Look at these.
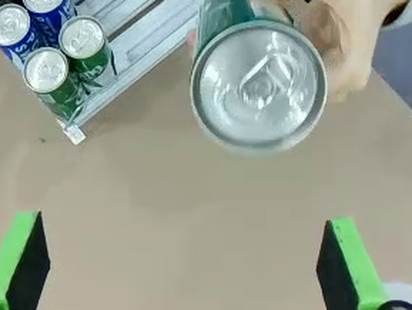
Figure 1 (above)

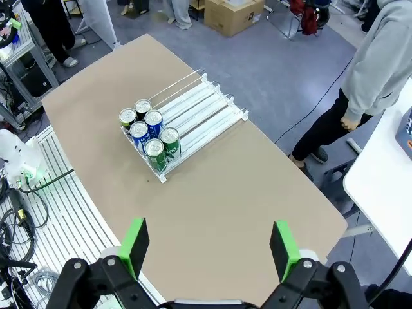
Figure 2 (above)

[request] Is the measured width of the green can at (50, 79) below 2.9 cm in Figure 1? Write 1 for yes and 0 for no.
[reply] 0
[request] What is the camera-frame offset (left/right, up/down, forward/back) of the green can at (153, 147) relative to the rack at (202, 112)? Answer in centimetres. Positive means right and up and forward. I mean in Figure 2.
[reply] (-12.7, -13.5, -20.8)
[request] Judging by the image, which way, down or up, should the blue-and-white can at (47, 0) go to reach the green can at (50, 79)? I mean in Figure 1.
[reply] down
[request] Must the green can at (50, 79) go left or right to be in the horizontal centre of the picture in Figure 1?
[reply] right
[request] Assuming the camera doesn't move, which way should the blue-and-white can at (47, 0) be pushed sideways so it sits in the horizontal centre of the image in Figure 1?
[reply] right
